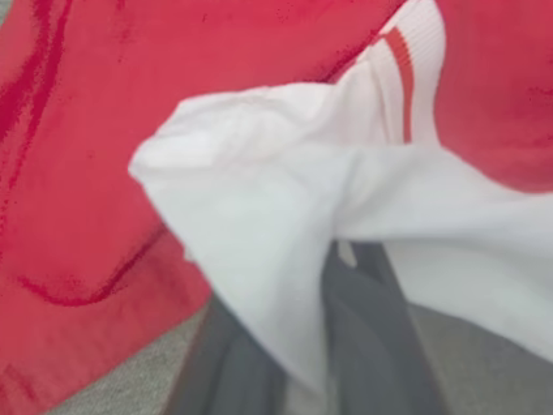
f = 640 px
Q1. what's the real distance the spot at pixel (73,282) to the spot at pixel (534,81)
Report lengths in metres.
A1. I'd say 0.136m.

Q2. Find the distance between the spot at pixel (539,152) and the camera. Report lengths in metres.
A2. About 0.172m.

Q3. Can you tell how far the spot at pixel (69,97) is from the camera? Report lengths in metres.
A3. Approximately 0.184m.

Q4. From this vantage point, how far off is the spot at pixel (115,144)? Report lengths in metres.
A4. About 0.179m.

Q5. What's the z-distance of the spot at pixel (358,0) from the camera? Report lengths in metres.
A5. It's roughly 0.197m from the lens.

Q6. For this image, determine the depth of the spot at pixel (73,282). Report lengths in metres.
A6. 0.172m from the camera.

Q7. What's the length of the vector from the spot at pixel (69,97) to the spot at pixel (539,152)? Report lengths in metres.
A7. ~0.133m

